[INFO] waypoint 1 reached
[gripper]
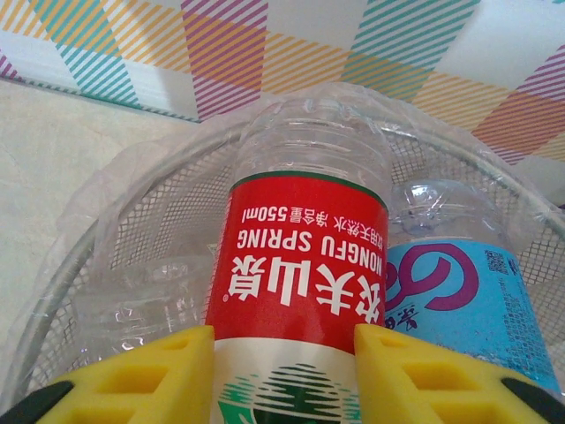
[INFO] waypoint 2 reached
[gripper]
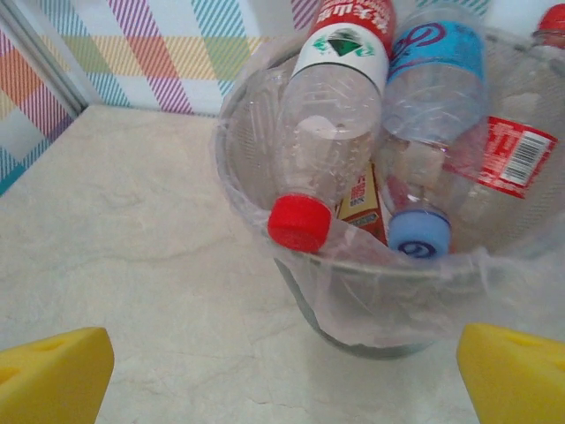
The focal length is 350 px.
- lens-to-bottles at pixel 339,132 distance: 0.191 metres.
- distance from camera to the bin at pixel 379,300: 0.180 metres.
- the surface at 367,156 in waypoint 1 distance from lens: 0.119 metres.
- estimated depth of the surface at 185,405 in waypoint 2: 0.417 metres.
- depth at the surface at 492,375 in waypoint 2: 0.079 metres.
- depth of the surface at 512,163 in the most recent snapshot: 0.239 metres.
